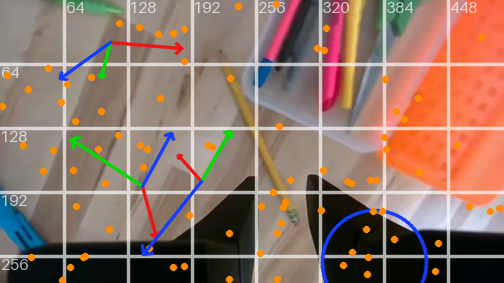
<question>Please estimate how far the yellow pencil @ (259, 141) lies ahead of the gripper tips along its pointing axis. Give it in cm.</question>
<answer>13.4</answer>
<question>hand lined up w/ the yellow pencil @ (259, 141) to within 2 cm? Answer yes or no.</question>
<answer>no</answer>
